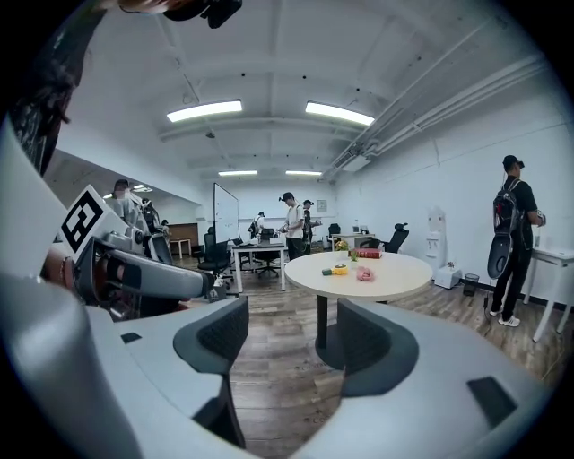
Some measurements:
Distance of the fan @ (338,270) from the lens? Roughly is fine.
About 72 centimeters.
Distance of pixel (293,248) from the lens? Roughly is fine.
About 263 centimeters.
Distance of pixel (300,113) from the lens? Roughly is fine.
About 253 centimeters.
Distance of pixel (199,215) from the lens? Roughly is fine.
About 505 centimeters.
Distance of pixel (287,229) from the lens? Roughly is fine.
About 257 centimeters.
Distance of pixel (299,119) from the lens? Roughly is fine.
About 263 centimeters.
